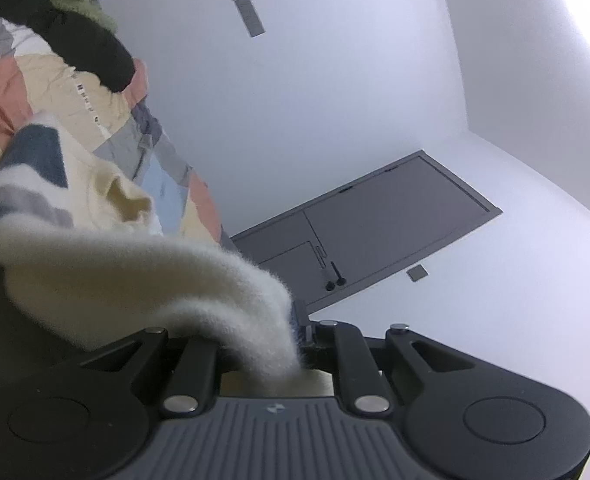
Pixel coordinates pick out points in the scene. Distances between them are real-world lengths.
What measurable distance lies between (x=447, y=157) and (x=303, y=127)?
1.166 m

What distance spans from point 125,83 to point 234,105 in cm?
132.1

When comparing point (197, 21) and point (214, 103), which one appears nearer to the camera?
point (197, 21)

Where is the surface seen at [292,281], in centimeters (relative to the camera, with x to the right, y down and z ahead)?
(-1.6, 25.9, 204.7)

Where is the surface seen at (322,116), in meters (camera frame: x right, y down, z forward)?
(0.202, -0.865, 2.171)

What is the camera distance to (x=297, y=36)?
1785mm

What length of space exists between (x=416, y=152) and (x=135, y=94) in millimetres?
2290

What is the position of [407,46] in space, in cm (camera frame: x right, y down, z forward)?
(84.8, -140.9, 197.5)

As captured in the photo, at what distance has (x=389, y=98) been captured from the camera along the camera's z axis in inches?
86.74

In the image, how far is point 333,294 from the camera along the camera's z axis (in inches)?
74.29

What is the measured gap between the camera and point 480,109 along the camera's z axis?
214.9 cm

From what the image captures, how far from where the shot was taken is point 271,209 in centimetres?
251.3

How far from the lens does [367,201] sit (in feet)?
7.659

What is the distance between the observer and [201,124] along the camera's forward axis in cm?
197.7

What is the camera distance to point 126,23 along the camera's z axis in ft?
4.672

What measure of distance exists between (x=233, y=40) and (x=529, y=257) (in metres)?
2.190

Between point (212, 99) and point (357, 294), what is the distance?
4.944ft

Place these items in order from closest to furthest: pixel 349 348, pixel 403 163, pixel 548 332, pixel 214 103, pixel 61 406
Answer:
pixel 61 406 < pixel 349 348 < pixel 548 332 < pixel 214 103 < pixel 403 163

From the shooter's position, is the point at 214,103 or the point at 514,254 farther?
the point at 214,103

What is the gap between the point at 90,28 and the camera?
0.509 m

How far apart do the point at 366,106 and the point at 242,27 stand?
105.1 cm

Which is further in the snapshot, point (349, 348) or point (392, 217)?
point (392, 217)

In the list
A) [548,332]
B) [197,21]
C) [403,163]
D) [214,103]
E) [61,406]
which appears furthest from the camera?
[403,163]
